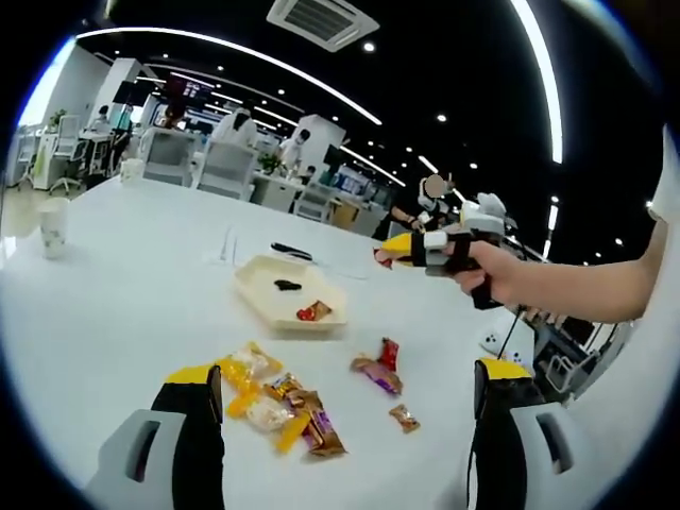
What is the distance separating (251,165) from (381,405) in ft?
5.78

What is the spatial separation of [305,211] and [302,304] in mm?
2785

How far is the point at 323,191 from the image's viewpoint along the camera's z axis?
306.0 centimetres

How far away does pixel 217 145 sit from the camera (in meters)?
1.32

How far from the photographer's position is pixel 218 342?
9.01 inches

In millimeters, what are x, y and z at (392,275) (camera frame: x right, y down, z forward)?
(183, 59, 840)

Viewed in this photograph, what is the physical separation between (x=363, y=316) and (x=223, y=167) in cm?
163.7

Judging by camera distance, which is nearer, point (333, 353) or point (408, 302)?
point (333, 353)

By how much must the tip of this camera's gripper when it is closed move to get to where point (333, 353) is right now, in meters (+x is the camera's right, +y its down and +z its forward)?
(-0.014, 0.086, 0.188)

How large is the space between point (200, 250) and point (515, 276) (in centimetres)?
53.9

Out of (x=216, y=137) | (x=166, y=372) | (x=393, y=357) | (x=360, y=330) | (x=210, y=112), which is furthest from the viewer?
(x=210, y=112)

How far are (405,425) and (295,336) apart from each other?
19.9 centimetres

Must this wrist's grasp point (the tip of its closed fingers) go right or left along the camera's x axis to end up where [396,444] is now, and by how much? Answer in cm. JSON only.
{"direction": "right", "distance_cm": 6.3}

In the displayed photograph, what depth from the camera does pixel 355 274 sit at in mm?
667

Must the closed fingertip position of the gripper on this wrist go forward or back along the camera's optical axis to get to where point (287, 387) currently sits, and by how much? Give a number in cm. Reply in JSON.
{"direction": "forward", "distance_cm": 8.6}

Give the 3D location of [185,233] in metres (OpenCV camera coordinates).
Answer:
(-0.365, -0.062, 0.422)

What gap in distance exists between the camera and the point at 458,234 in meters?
0.27

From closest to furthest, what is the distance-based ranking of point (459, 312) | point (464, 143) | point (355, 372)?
point (355, 372) < point (459, 312) < point (464, 143)

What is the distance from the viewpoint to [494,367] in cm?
8.1

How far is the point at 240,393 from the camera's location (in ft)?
0.59

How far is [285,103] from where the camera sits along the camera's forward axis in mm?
4505

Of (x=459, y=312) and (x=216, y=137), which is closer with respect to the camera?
(x=459, y=312)

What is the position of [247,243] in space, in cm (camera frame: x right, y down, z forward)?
(-24.5, -4.1, 53.1)

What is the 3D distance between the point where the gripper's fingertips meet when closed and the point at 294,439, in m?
0.12

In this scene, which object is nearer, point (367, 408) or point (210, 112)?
point (367, 408)

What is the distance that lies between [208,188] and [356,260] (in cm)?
141.8

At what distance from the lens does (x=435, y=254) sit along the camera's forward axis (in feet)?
0.95
